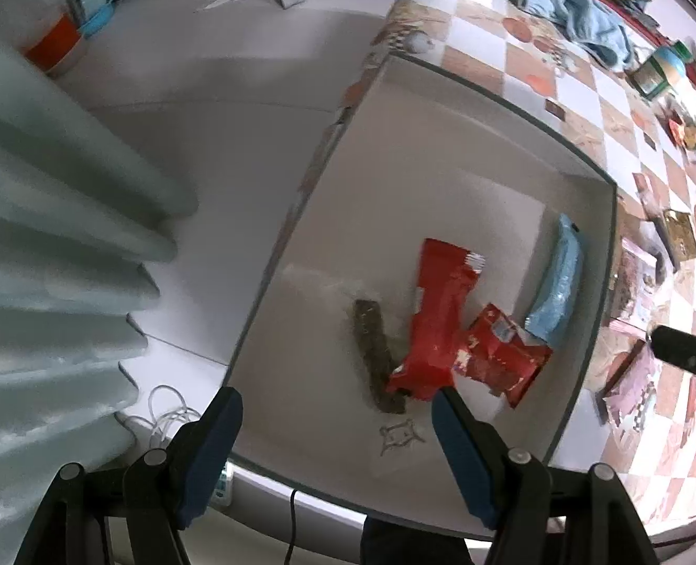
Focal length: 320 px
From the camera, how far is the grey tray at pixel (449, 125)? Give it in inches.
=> 8.8 inches
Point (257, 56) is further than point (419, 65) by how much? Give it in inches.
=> 28.6 inches
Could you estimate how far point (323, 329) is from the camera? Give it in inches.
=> 7.9 inches
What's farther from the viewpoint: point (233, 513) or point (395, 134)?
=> Point (233, 513)
